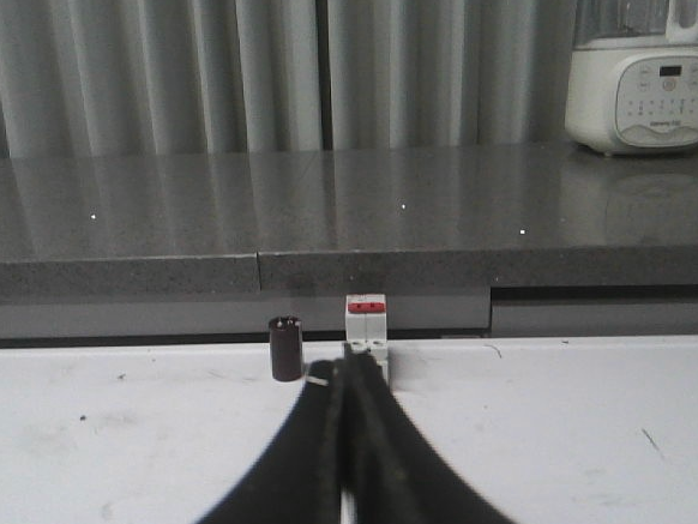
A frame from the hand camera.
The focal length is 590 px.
The distance between the lens and pixel x=128, y=348 is 23.8 inches.
From pixel x=522, y=457 to pixel x=128, y=348 it is 15.5 inches.
In this image, the depth of pixel x=106, y=457 is roughly 17.4 inches.
Along the optical axis, pixel x=527, y=354 is offset behind pixel x=522, y=457 by 5.4 inches.
The range from the camera to pixel x=445, y=265 is 22.5 inches.
Between pixel x=84, y=464 and pixel x=227, y=90, the object deeper in the scene is pixel x=227, y=90.
